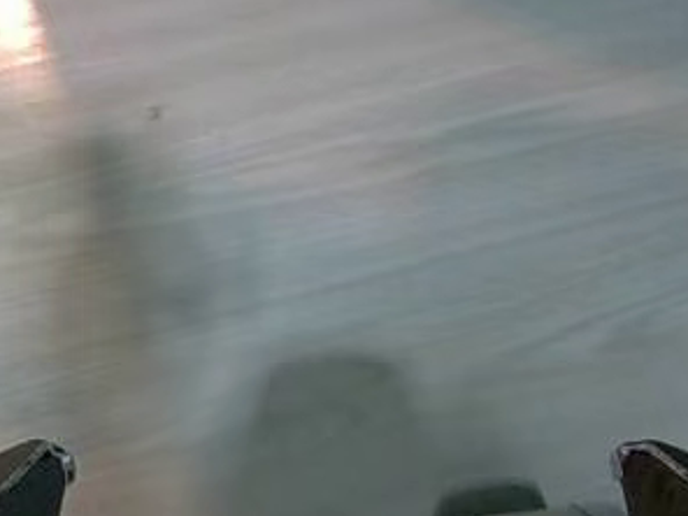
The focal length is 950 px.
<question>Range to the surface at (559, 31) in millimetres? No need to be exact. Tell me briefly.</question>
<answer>Approximately 634 mm.</answer>
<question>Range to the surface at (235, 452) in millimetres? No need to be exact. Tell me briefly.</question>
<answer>Approximately 524 mm.</answer>
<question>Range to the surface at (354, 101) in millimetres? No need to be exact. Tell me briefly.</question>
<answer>Approximately 605 mm.</answer>
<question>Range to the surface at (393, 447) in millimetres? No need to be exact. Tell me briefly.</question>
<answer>Approximately 530 mm.</answer>
